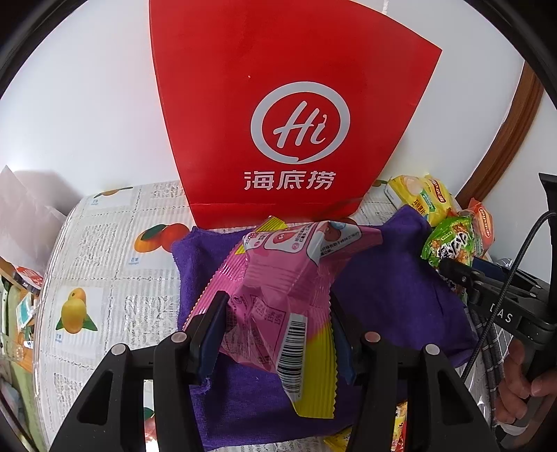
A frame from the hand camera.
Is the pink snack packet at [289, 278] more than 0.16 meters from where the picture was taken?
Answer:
Nope.
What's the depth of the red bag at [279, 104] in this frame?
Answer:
Approximately 0.137 meters.
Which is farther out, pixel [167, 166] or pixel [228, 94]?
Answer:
Pixel [167, 166].
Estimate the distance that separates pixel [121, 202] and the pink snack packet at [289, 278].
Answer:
It comes to 0.337 meters.
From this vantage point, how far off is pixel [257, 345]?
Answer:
Estimated at 0.093 meters.
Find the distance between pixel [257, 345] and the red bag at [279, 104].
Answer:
I get 0.159 meters.
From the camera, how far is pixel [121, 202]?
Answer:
That's 0.285 meters.
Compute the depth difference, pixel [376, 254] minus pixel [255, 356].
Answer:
Roughly 0.168 meters.
